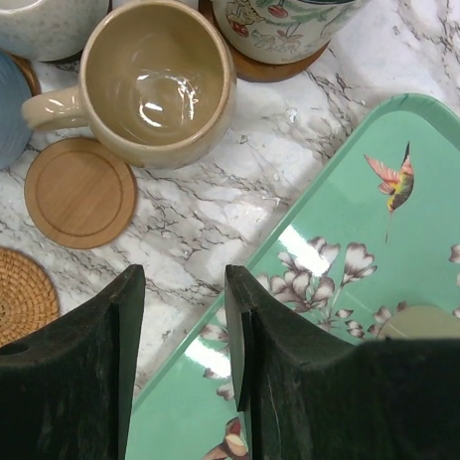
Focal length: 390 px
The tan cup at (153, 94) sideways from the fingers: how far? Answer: left: 0.028 metres
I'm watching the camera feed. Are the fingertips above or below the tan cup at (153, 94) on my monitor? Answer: below
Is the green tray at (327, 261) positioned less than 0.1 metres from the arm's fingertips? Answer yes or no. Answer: no
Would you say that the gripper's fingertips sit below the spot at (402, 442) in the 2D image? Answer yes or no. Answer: no
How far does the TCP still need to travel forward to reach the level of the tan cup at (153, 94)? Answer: 0.191 metres
